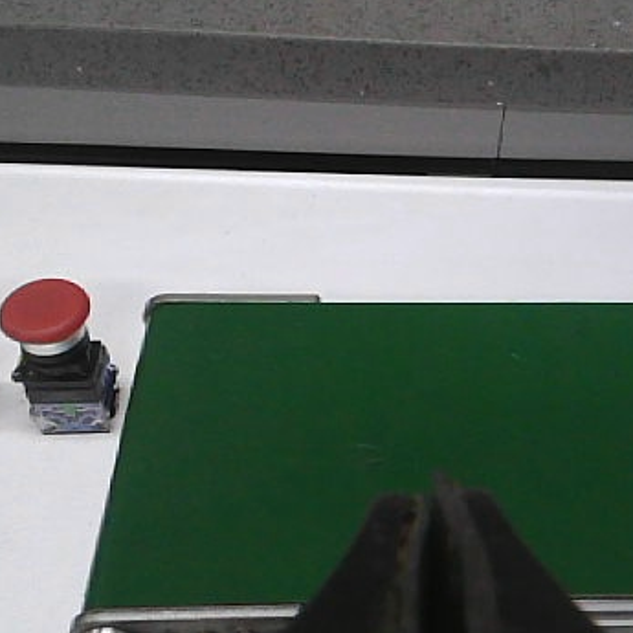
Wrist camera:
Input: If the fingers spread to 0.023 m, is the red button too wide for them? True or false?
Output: true
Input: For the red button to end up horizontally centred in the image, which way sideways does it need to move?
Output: right
